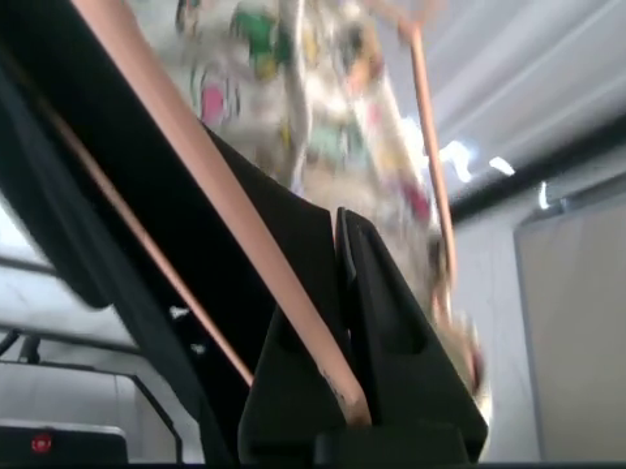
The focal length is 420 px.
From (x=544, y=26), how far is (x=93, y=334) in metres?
1.328

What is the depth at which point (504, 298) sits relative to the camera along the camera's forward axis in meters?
1.462

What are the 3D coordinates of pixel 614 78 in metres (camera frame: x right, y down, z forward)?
(0.839, -0.433, 1.170)

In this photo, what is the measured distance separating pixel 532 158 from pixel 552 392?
0.830 m

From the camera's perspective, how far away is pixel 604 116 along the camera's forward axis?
4.309 feet

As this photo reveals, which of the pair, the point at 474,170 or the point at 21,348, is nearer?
the point at 21,348

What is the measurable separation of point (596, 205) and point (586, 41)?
55.1 cm

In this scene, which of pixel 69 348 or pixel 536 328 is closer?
pixel 69 348

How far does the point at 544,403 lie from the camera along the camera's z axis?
1372mm

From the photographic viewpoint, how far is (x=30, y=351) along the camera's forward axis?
90.1 centimetres

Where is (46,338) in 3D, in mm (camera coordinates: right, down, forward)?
(-621, 242, 949)

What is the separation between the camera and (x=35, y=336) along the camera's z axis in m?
0.929

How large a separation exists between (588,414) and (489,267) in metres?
0.518

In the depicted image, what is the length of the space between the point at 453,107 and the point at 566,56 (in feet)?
1.099

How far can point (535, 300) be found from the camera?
1.489 m

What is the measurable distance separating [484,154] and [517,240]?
351 mm

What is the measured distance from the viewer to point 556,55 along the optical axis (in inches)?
44.16

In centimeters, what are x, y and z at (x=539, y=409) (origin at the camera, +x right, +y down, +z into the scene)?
(74.2, 57.4, 138.2)

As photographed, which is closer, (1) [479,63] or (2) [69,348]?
(2) [69,348]

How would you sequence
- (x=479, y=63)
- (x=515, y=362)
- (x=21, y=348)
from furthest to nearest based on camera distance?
(x=515, y=362) > (x=479, y=63) > (x=21, y=348)

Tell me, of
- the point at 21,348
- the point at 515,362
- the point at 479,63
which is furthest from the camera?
the point at 515,362

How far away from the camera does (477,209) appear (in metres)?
1.522

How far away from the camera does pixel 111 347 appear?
3.250ft
